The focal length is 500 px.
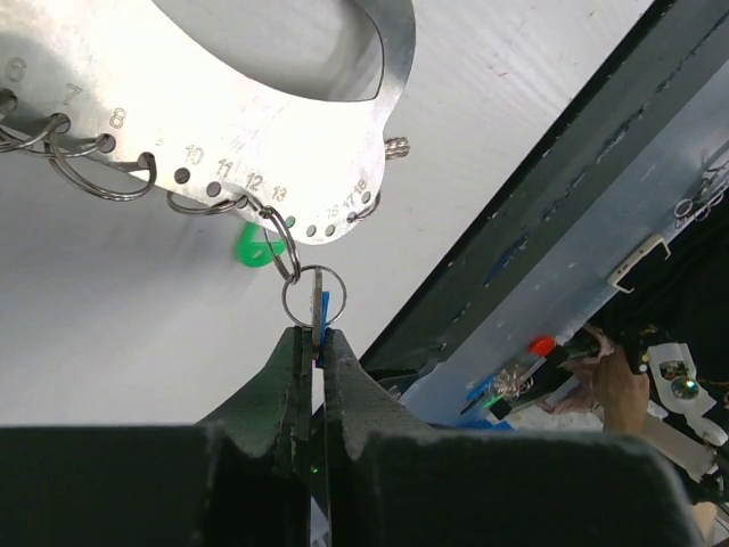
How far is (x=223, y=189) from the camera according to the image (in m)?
0.141

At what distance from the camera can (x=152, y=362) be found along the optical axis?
0.199m

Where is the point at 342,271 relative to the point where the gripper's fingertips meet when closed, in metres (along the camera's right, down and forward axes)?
(0.002, -0.021, 0.091)

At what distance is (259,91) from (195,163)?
26 mm

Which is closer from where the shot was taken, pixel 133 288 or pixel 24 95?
pixel 24 95

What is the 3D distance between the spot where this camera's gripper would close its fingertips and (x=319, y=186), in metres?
0.050

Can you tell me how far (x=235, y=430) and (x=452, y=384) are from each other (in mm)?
505

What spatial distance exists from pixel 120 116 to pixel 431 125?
12.6cm

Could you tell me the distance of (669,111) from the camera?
0.357m

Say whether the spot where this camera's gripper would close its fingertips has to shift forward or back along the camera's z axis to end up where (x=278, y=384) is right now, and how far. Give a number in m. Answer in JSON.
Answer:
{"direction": "back", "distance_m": 0.054}

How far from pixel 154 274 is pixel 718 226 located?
1.031 m

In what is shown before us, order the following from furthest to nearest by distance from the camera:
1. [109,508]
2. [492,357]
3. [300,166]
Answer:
[492,357], [300,166], [109,508]

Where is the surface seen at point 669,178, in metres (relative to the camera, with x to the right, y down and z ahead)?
(0.290, -0.091, 0.494)

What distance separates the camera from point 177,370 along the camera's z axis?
0.700ft

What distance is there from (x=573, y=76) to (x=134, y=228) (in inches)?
8.27

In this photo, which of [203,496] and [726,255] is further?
[726,255]

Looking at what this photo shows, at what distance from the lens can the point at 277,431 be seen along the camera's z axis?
7.1cm

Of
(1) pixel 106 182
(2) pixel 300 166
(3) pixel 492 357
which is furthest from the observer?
(3) pixel 492 357

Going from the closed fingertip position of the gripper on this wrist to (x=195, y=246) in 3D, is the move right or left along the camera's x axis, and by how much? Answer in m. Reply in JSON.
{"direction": "left", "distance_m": 0.045}

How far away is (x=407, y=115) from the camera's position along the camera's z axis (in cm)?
19.0

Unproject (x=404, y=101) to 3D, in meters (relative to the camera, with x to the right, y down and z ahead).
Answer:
(0.014, -0.063, 0.183)

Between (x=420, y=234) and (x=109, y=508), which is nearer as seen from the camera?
(x=109, y=508)

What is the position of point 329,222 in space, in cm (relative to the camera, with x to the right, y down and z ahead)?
(-1.3, -1.8, 17.3)

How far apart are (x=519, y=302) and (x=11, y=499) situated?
1.564 feet

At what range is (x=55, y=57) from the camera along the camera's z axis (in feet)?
0.321

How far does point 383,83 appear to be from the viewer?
15.9cm

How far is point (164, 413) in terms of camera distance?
23.1cm
